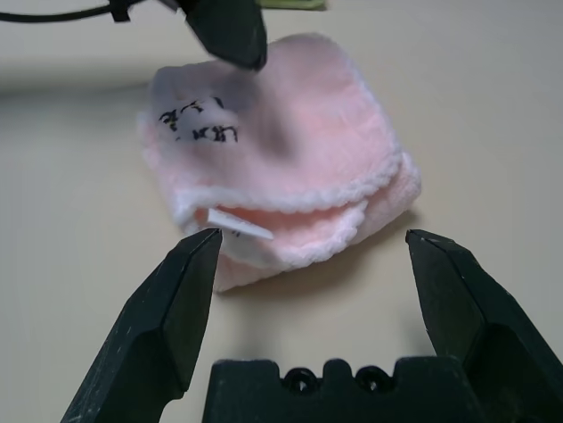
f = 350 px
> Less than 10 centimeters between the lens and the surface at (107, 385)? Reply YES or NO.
YES.
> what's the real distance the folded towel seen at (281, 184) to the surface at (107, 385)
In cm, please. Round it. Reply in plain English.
I'd say 12 centimeters.
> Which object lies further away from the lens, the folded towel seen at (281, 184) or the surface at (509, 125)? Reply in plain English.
That would be the surface at (509, 125).
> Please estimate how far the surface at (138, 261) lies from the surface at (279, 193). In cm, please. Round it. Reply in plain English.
8 centimeters or so.
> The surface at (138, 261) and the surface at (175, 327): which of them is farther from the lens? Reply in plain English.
the surface at (138, 261)
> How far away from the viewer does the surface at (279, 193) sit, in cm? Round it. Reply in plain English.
Roughly 17 centimeters.
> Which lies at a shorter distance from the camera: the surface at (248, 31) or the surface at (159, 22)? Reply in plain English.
Pretty sure it's the surface at (248, 31).
